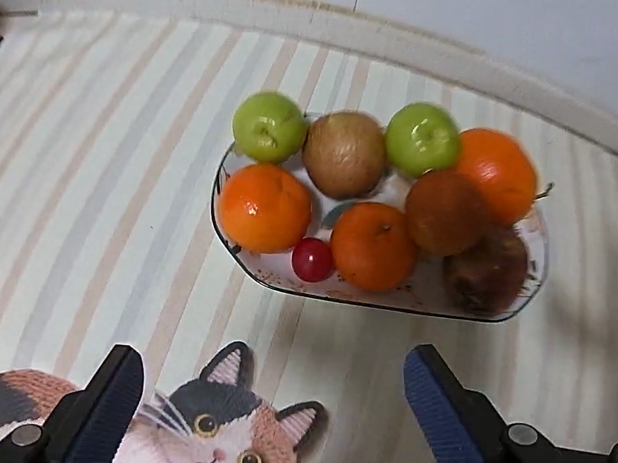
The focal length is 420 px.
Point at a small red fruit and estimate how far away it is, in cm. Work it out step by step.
Location: (313, 259)
Edges: (313, 237), (313, 282)
Size in pixels = 282 - 237 = 45 px
Actual size ≈ 3.1 cm
Depth = focal length · actual size / size in pixels = 420 · 3.1 / 45 = 28.9 cm
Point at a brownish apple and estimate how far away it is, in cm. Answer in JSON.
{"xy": [346, 152], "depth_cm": 28.6}
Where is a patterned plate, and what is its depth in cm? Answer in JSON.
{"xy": [376, 307], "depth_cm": 28.9}
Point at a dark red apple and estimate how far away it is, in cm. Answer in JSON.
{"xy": [486, 271], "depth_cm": 25.2}
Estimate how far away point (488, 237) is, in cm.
25.8
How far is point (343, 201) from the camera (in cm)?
33.2
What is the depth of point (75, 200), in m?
0.334
